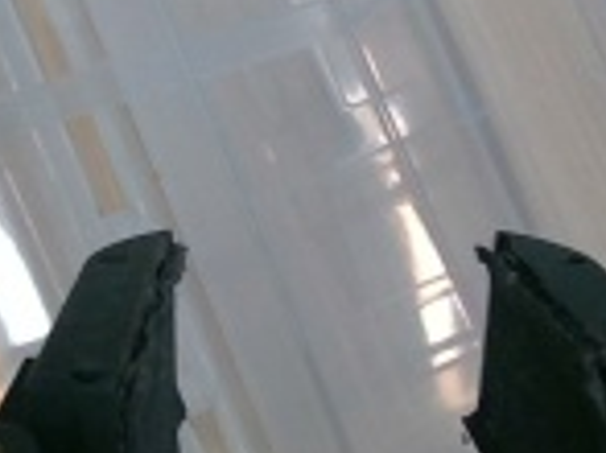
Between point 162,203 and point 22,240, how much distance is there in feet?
0.167

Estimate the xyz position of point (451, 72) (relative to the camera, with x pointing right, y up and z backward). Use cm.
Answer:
(6.2, 6.5, -38.2)

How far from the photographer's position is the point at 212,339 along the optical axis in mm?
315

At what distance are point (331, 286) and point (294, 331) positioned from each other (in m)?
0.023

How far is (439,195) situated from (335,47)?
0.238 feet

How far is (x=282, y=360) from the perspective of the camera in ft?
1.064

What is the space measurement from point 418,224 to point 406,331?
0.142 ft

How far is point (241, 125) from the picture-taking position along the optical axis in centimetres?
33.8

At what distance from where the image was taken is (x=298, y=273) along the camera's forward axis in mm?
334

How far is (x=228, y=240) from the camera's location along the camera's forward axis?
0.326 metres

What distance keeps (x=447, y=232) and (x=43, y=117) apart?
0.163 metres

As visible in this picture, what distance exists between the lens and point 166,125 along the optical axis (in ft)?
1.067

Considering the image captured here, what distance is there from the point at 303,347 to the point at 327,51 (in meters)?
0.119

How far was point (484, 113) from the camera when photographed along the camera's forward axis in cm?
38.4

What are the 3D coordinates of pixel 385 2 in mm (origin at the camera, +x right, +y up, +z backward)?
(34, 93, -376)

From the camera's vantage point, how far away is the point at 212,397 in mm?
310

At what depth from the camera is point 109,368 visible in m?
0.076

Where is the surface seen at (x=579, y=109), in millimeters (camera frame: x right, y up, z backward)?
(122, 52, -405)
